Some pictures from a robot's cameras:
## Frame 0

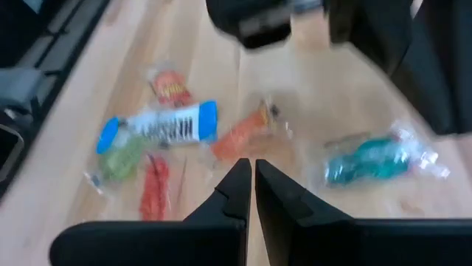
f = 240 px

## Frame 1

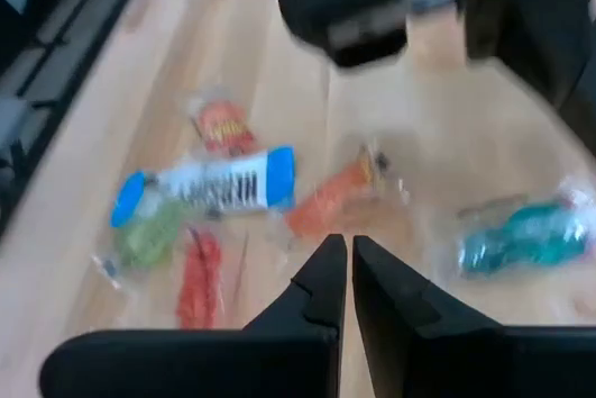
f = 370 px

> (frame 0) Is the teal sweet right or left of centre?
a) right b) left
a
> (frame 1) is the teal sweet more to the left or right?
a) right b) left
a
